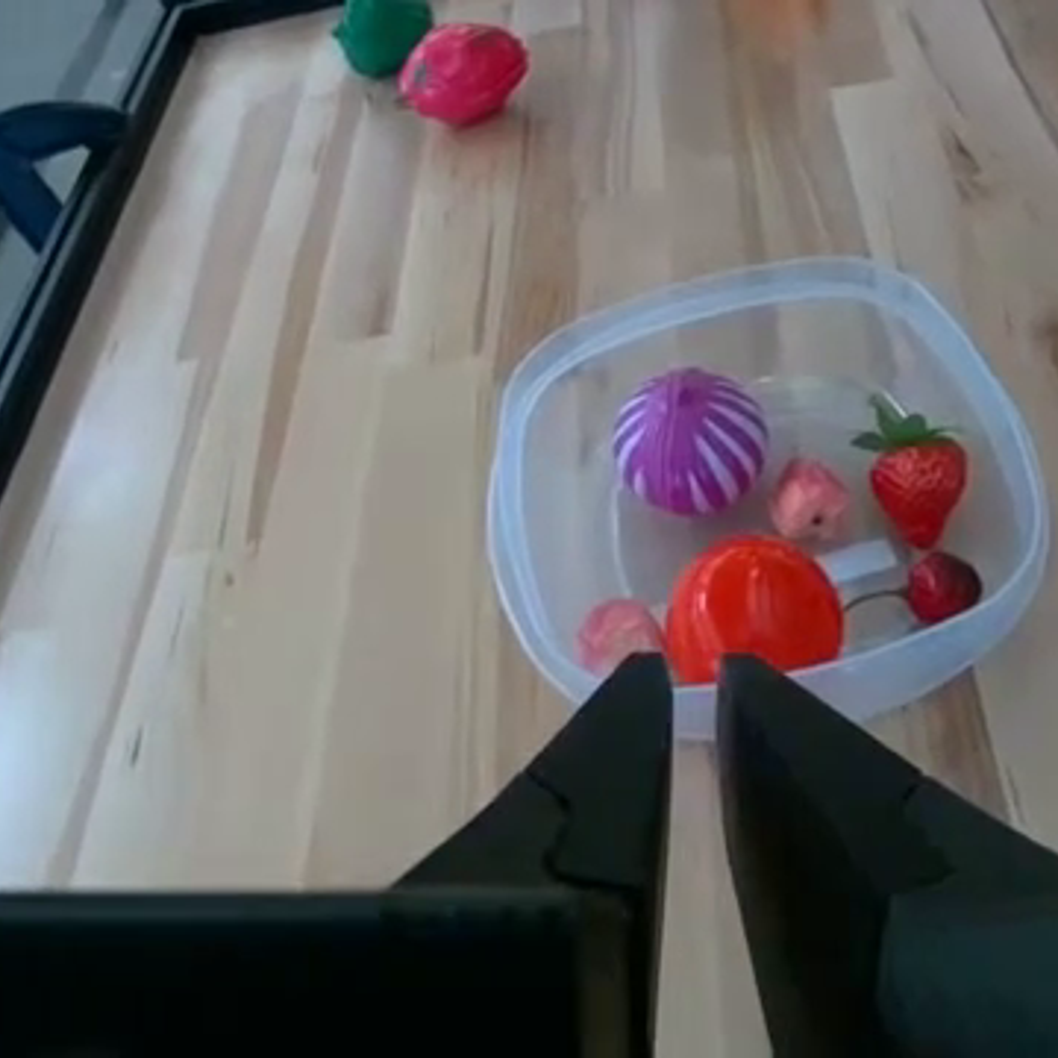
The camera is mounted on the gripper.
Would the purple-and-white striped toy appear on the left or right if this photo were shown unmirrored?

right

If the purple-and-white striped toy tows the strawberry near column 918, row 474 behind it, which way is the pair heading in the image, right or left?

left

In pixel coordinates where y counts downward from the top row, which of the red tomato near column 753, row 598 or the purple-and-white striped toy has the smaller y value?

the purple-and-white striped toy

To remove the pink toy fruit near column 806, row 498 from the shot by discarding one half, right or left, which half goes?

right

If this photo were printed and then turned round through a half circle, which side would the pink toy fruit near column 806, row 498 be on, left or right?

left

